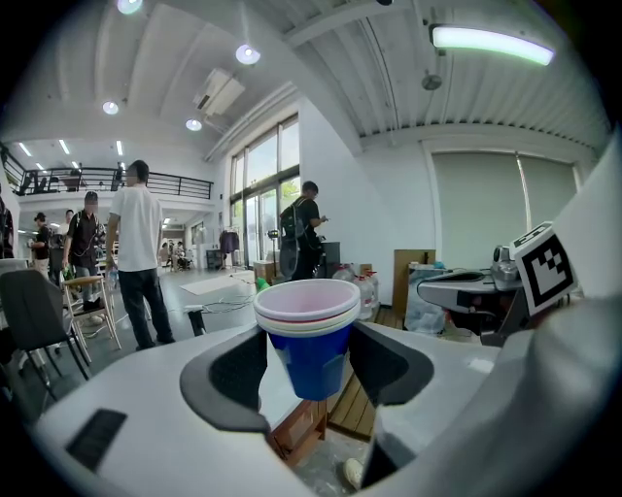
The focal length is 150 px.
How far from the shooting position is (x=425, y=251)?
1.781 metres

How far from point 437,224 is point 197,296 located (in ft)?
13.160

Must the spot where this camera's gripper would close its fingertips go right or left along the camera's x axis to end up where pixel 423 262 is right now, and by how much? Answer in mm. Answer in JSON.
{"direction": "right", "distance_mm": 1599}

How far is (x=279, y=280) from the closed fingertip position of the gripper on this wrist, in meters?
2.247

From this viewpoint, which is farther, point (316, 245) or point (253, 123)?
point (253, 123)

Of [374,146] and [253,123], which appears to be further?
[253,123]

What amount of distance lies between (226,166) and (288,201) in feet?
11.272

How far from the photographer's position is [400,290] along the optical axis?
6.594ft

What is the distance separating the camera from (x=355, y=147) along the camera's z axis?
2.016 metres

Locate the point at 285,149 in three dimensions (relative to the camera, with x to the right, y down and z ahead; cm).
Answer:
(-67.7, -272.9, 348.8)

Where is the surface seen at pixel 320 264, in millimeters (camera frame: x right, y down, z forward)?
(105, 158, 1567)

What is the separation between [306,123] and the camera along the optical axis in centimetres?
268.5

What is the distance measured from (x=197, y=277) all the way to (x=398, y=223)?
493.0 centimetres

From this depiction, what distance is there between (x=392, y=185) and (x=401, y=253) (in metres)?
1.063

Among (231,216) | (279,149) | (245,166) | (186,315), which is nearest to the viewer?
(186,315)

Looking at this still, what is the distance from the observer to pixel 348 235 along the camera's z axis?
2461 millimetres

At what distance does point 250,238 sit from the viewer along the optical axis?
14.622 ft

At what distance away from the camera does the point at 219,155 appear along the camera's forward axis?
483.0 cm

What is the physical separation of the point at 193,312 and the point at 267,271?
98.45 inches

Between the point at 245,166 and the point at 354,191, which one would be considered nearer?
the point at 354,191

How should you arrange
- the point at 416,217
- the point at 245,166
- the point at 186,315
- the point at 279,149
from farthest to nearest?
1. the point at 245,166
2. the point at 279,149
3. the point at 416,217
4. the point at 186,315

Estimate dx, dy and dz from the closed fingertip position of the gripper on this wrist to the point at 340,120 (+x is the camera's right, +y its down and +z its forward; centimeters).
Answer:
(36.7, -166.0, 135.2)

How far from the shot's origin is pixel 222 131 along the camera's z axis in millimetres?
3928

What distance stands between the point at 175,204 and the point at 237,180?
244.3 centimetres

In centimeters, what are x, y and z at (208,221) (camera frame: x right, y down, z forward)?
(-432.2, -119.5, 547.2)

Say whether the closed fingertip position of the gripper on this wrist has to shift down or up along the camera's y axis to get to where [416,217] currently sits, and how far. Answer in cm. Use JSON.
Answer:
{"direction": "up", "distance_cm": 52.7}

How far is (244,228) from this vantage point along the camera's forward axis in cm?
451.8
